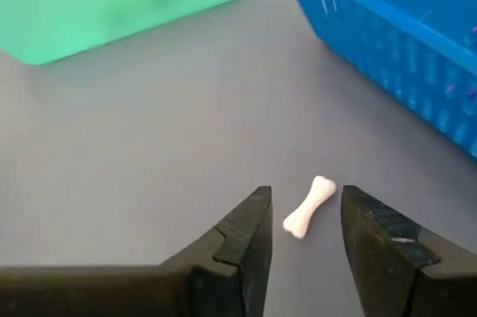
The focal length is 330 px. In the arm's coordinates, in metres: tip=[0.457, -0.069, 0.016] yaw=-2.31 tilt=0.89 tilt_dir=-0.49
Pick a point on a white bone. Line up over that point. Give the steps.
White bone: pixel (324, 187)
Spot straight below the gripper: (322, 217)
Offset right in the image ≈ 0.002 m
Offset up in the image ≈ 0.011 m
Image right, in the arm's axes = (cos(yaw), sin(yaw)) = (cos(-2.31), sin(-2.31)) = (-0.674, -0.739)
Image up, in the arm's axes = (-sin(yaw), cos(yaw)) = (0.739, -0.674)
Move = offset right × image right + offset up × image up = 0.002 × (-0.674, -0.739) + 0.011 × (0.739, -0.674) = (0.007, -0.009) m
New position = tip + move = (0.457, -0.069) + (0.007, -0.009) = (0.464, -0.078) m
Length of the move = √(0.007² + (-0.009)²) = 0.011 m
Lined up to begin with (within 0.02 m)? 0.011 < 0.02, so yes
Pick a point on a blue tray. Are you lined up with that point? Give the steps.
Blue tray: pixel (393, 16)
Spot straight below the gripper: (322, 217)
Offset right in the image ≈ 0.032 m
Offset up in the image ≈ 0.040 m
Image right, in the arm's axes = (cos(yaw), sin(yaw)) = (cos(-2.31), sin(-2.31)) = (-0.674, -0.739)
Image up, in the arm's axes = (-sin(yaw), cos(yaw)) = (0.739, -0.674)
Move = offset right × image right + offset up × image up = 0.032 × (-0.674, -0.739) + 0.040 × (0.739, -0.674) = (0.008, -0.051) m
New position = tip + move = (0.457, -0.069) + (0.008, -0.051) = (0.465, -0.120) m
Length of the move = √(0.008² + (-0.051)²) = 0.052 m
Lined up (within 0.02 m)? 0.052 ≥ 0.02, so no
